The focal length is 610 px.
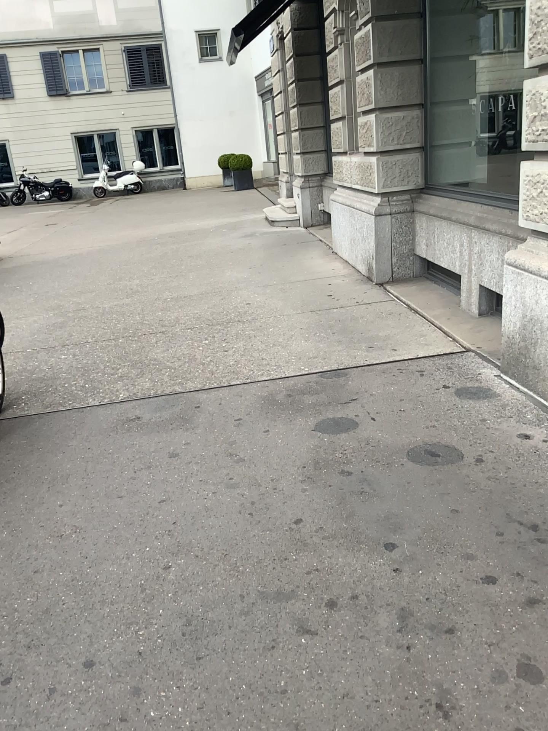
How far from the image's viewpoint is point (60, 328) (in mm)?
4871

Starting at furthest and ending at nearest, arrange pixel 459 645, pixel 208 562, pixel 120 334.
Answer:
pixel 120 334, pixel 208 562, pixel 459 645

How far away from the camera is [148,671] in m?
1.38

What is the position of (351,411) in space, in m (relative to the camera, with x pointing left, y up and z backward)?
(-0.35, -0.24, -2.75)

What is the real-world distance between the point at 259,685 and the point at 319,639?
18 centimetres

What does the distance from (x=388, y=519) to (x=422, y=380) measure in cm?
130

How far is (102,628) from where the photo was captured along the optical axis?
1527 mm

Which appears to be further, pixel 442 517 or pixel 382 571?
pixel 442 517

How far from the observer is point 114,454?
258 centimetres

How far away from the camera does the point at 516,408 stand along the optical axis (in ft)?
8.51

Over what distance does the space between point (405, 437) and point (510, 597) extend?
3.22 feet

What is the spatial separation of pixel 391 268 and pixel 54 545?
12.2 ft

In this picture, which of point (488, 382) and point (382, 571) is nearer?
point (382, 571)

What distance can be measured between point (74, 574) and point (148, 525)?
0.94 ft

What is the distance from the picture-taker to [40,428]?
3002 millimetres

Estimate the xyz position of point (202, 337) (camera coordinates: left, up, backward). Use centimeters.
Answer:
(48, 14, -420)

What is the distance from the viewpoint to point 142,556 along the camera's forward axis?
71.3 inches

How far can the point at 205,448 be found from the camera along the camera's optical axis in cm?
254

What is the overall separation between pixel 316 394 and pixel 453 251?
1941mm

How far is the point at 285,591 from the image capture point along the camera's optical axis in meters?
1.59

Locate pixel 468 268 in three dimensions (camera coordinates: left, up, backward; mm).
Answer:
(-1287, 586, -4004)

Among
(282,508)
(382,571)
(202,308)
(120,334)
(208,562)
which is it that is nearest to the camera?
(382,571)
